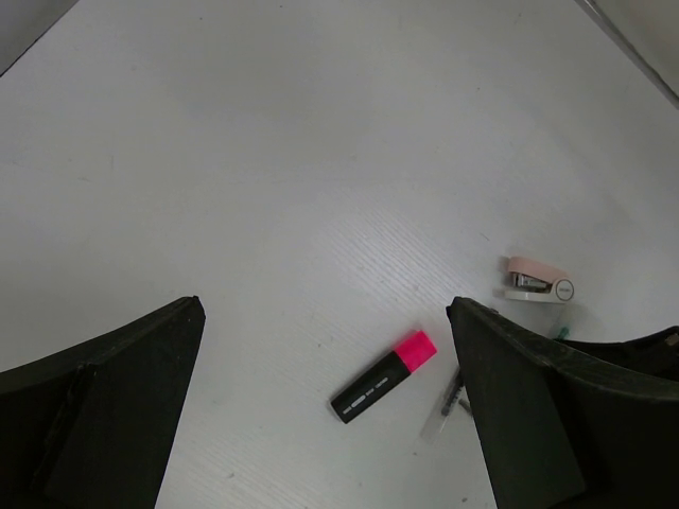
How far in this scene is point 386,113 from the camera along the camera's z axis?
385mm

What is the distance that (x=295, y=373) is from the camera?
0.357m

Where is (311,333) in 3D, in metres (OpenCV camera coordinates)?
(-0.027, 0.064, 0.362)

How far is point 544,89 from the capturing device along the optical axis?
42.8cm

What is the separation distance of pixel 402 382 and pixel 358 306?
82 millimetres

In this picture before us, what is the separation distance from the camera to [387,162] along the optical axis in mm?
384

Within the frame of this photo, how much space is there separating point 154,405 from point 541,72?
470 millimetres

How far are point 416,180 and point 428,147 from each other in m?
0.035

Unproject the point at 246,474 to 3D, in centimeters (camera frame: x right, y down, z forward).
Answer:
(-8.0, 17.9, 34.5)

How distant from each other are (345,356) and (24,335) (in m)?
0.251

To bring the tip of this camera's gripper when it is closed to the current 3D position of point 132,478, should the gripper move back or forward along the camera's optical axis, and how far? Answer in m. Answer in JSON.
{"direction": "back", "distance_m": 0.049}

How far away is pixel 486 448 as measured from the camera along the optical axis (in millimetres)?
117

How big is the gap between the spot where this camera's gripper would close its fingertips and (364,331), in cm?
23.0

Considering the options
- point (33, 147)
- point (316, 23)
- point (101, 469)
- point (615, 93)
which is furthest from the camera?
point (615, 93)

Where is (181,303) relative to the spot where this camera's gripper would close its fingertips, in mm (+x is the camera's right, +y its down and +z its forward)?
(-46, -2, -16)

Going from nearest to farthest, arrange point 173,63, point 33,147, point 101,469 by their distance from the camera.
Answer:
point 101,469, point 33,147, point 173,63

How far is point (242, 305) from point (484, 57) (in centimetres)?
33.6

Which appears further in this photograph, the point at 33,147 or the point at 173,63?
the point at 173,63

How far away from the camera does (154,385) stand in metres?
0.112

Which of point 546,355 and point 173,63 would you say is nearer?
point 546,355

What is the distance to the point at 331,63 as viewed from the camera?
1.228 feet

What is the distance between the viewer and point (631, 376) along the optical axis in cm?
7.8

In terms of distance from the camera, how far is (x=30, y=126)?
31.5 cm

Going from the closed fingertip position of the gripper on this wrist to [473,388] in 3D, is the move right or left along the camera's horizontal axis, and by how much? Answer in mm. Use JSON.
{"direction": "right", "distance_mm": 46}

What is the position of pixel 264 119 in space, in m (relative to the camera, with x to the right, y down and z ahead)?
(-0.067, -0.122, 0.358)

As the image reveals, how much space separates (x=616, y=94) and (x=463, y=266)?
0.268 meters

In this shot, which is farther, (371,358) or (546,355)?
(371,358)
